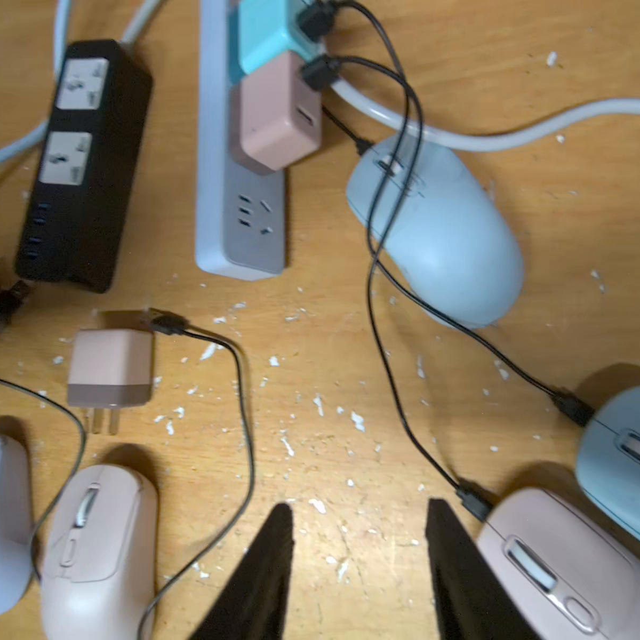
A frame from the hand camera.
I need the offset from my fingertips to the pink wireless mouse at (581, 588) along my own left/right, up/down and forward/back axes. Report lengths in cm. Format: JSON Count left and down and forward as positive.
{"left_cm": -8.8, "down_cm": 6.9, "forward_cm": 2.3}
